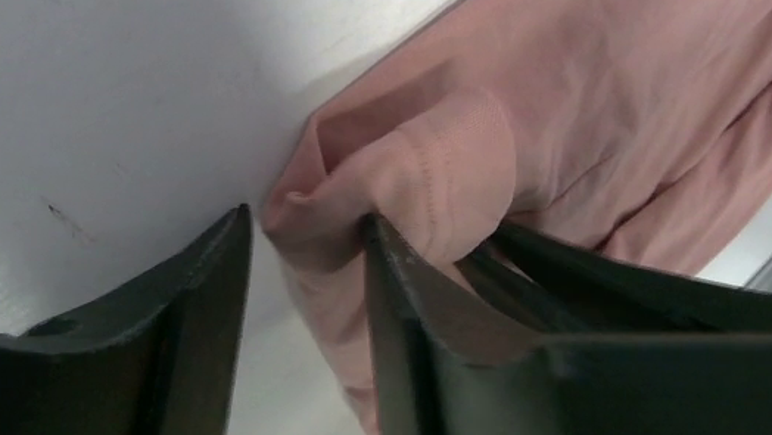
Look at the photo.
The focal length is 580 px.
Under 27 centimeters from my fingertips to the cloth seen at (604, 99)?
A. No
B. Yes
B
